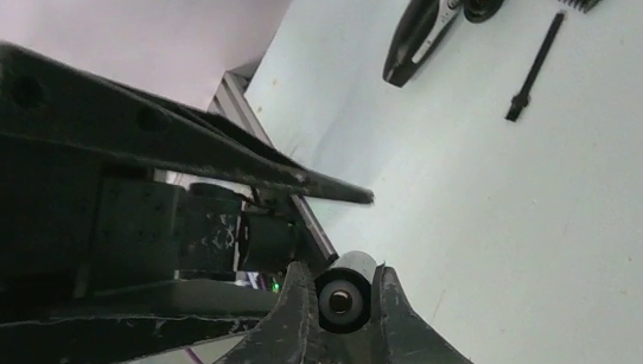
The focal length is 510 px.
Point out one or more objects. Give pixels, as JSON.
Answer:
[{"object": "short black cylinder", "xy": [343, 301]}]

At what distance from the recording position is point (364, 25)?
20.50 inches

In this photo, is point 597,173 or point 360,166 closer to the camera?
point 597,173

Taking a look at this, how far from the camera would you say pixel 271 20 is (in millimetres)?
729

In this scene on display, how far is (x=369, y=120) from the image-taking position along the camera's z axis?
19.39 inches

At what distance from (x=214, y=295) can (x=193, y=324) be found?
0.76 inches

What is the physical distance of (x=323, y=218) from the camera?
524 mm

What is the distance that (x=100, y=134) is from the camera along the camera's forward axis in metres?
0.142

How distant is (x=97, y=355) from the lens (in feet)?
0.488

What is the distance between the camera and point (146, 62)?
70.3cm

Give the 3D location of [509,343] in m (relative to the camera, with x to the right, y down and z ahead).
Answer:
(0.130, 0.112, 0.339)

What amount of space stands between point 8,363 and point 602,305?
301 mm

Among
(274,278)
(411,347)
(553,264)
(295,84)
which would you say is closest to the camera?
(411,347)

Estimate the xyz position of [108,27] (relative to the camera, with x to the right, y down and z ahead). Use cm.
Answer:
(-26.1, -18.9, 65.7)

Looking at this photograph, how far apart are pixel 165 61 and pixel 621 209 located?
1.953ft

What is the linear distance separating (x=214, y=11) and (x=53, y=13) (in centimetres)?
18.7

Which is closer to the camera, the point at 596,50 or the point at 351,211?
the point at 596,50

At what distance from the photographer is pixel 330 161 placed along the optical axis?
52.9cm
